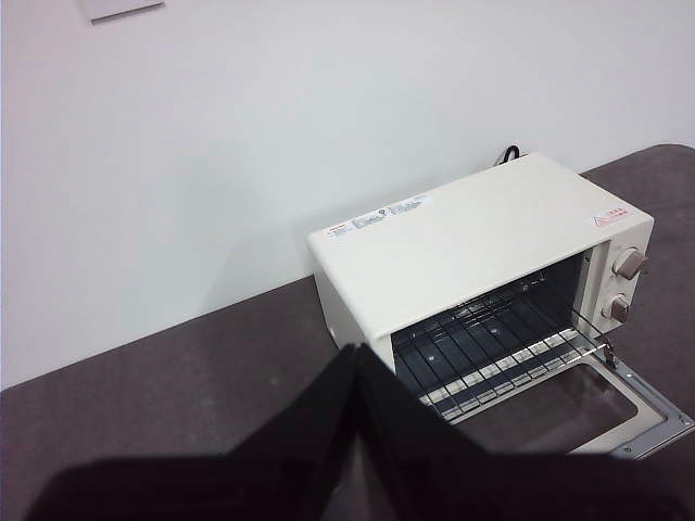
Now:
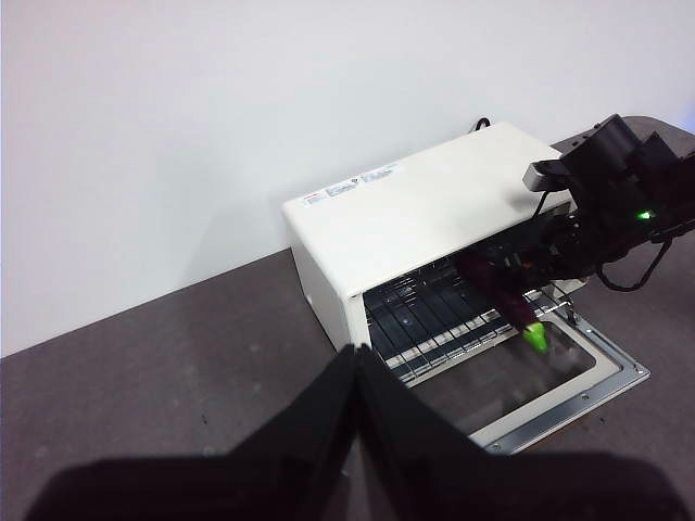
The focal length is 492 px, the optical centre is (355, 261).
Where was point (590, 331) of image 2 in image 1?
[630, 376]
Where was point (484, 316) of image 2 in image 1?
[516, 356]
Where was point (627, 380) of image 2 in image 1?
[672, 432]
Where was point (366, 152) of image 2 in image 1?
[392, 180]
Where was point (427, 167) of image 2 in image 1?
[457, 199]
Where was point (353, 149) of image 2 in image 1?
[379, 177]
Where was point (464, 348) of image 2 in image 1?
[495, 391]
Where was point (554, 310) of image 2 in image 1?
[592, 353]
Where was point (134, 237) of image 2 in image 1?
[156, 263]
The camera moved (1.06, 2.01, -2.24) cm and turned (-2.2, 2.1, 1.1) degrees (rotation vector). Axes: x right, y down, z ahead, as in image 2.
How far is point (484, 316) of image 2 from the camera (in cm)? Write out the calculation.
Same point in image 1: (516, 356)
Lens distortion: small
With the camera's turn undone = (516, 356) rotated by (2.2, -2.1, -1.1) degrees = (497, 333)
Parallax in y = 333 - 316 = 17 px
Pixels from centre = 333 - 261 = 72 px
Depth = (focal length * move down - pixels from centre * move ahead) / parallax = (492 * 2.01 - 72 * (-2.24)) / 17 = (988.92 - (-161.28)) / 17 = 1150.2 / 17 = 67.7 cm
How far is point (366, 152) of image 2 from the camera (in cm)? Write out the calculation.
Same point in image 1: (392, 180)
Lens distortion: small
With the camera's turn undone = (392, 180) rotated by (2.2, -2.1, -1.1) degrees = (372, 160)
Parallax in y = 160 - 152 = 8 px, too small to triangulate
Depth ~ 87.7 cm
